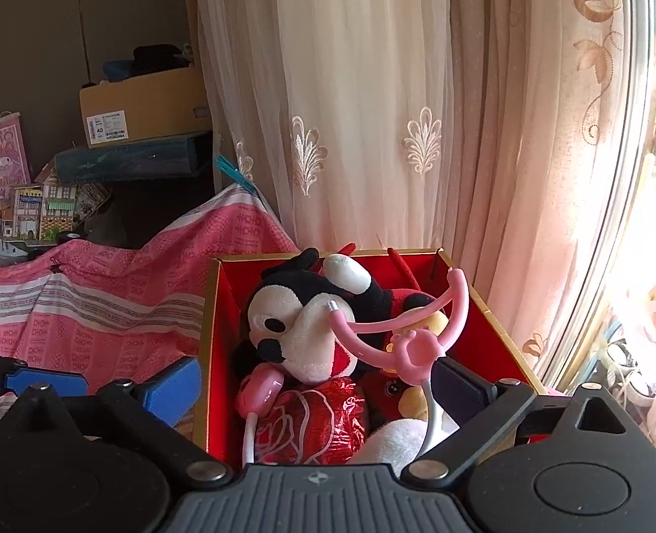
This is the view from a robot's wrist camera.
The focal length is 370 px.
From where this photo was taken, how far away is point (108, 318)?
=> 63 centimetres.
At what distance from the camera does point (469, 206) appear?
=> 64 centimetres.
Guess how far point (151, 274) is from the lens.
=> 60 centimetres.
